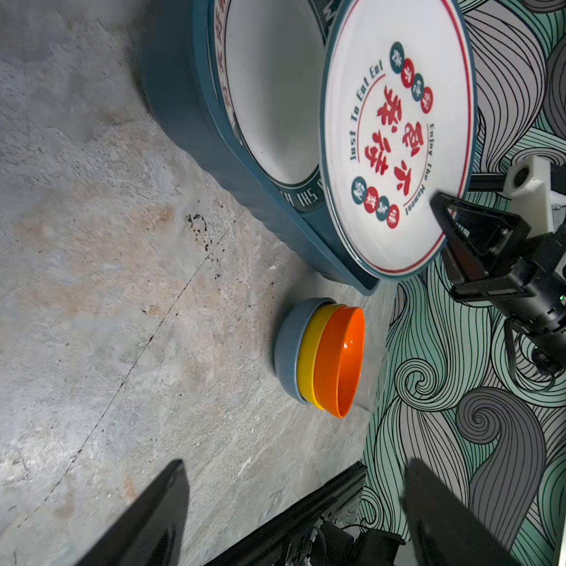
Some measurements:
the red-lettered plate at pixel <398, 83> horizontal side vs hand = right
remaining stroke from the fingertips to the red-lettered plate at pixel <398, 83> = 0.210 m
